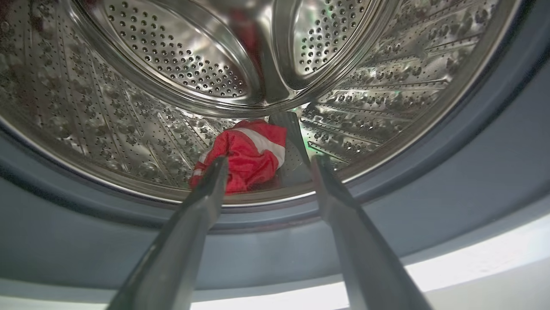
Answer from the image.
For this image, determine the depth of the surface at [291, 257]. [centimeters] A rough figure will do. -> It's about 21 cm away.
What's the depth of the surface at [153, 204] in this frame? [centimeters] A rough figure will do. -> Looks like 20 cm.
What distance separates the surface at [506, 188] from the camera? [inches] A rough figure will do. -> 5 in, roughly.
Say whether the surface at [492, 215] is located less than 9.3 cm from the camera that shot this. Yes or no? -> No
